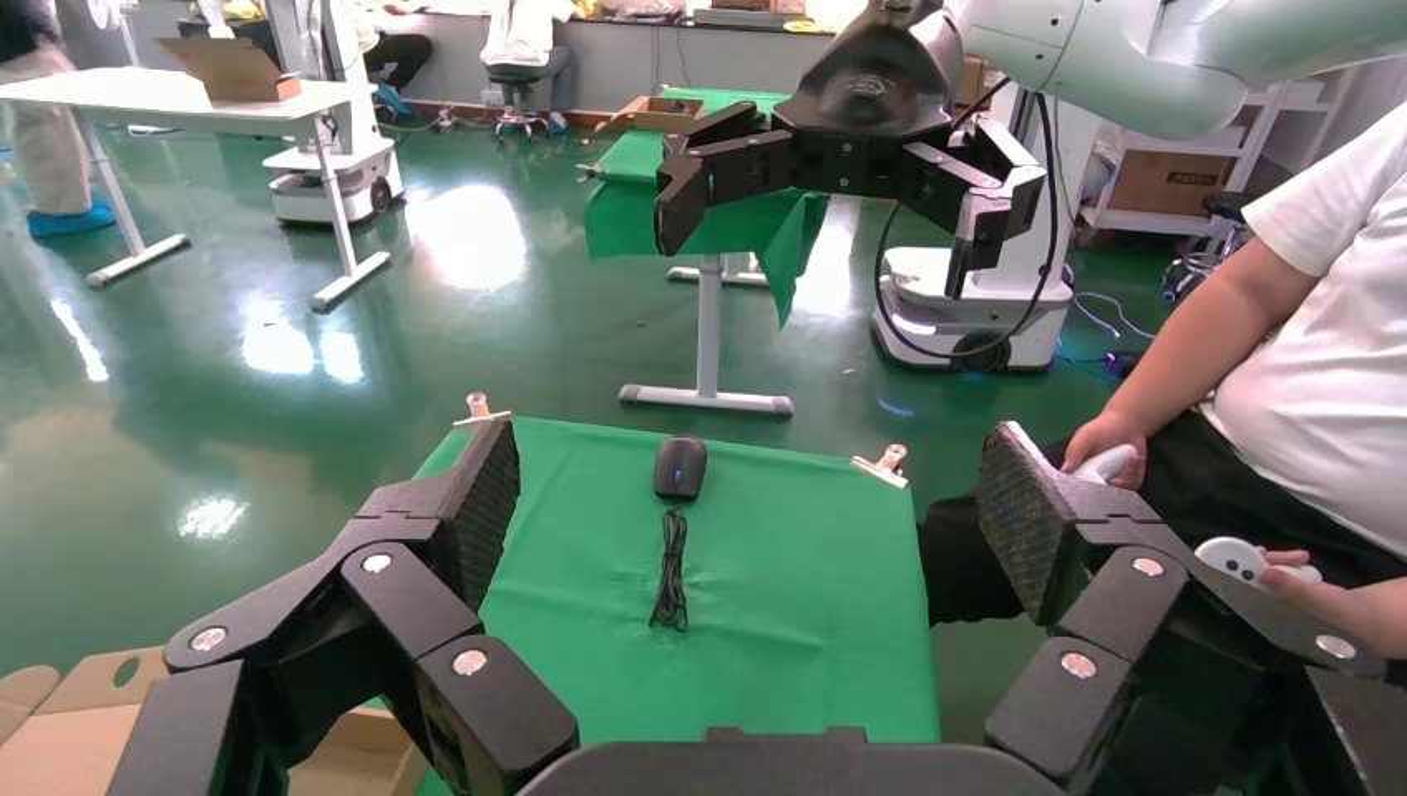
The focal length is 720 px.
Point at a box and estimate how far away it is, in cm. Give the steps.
Location: (1165, 183)
Edges: (1117, 179), (1223, 187)
Apparent size = sqrt((1223 - 1117)^2 + (187 - 179)^2) = 106 px
True size ≈ 47.3 cm
Distance = focal length * true size / apparent size = 720 * 47.3 / 106 = 321.3 cm
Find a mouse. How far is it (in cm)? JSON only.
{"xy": [681, 463], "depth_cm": 85.5}
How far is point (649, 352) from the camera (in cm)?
256.7
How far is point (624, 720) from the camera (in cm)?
60.7
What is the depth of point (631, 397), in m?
2.24
